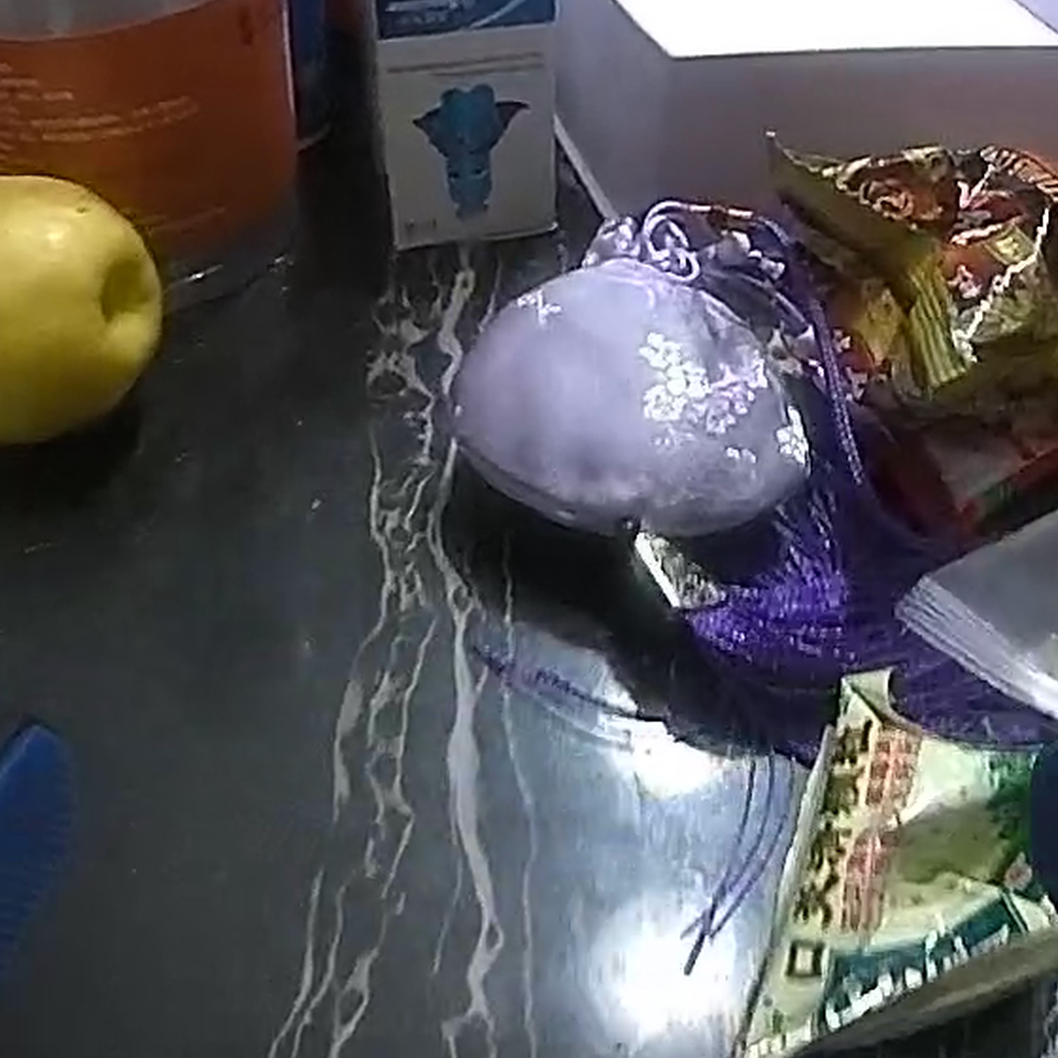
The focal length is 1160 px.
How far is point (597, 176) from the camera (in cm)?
29.7
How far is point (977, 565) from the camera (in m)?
0.186
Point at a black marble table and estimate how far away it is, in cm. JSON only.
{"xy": [358, 905], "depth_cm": 16.2}
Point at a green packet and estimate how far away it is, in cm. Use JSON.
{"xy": [905, 887], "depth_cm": 15.0}
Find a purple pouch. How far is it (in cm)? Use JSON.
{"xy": [631, 414], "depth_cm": 19.9}
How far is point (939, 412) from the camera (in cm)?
19.5
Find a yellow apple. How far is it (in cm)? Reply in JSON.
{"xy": [17, 310], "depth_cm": 19.8}
